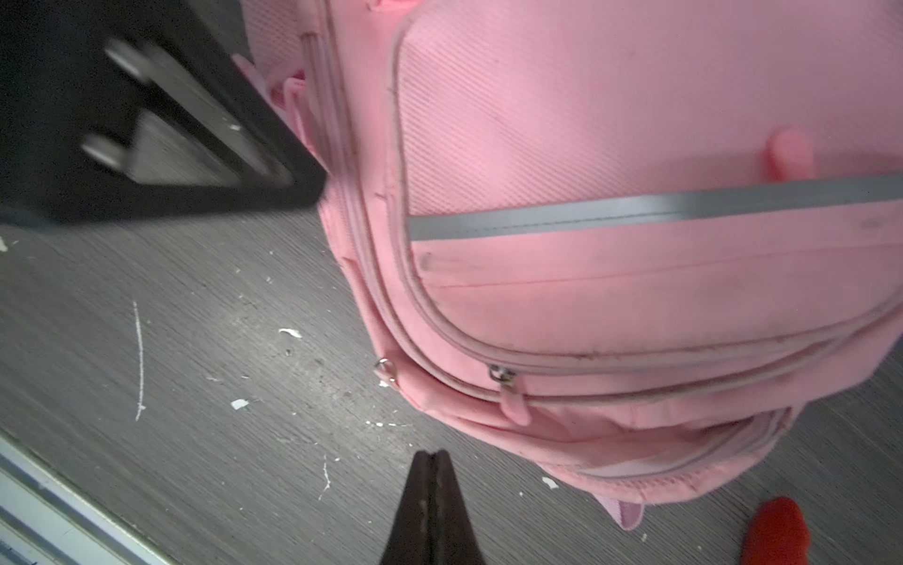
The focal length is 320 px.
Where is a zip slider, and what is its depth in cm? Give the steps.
Location: (512, 401)
Opposite edges: (499, 366), (521, 425)
Size in the image = √((521 - 499)² + (425 - 366)²) = 63 px
Actual size ≈ 2.7 cm
Distance from the camera = focal length × actual size / size in the image = 320 × 2.7 / 63 = 13.7 cm
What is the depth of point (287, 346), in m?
0.221
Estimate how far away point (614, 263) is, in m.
0.123
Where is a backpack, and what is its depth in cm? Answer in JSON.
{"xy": [613, 206], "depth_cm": 12.0}
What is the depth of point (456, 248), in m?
0.131
